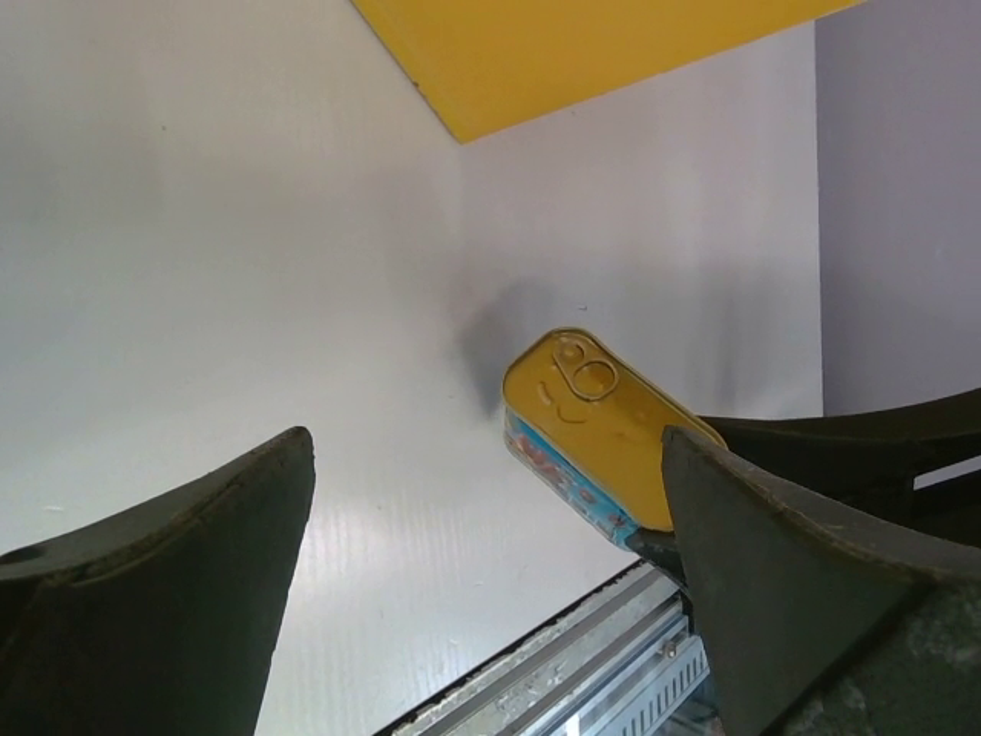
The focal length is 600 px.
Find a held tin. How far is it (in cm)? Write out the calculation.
Pixel: (601, 430)
Edges: (558, 491), (643, 381)
Size in pixels = √((643 - 558)² + (491 - 381)²) = 139 px
Actual size ≈ 6.0 cm
Depth = focal length × actual size / size in pixels = 600 × 6.0 / 139 = 25.9 cm
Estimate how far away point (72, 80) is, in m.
0.179
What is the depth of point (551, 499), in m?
0.344
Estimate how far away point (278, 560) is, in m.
0.124
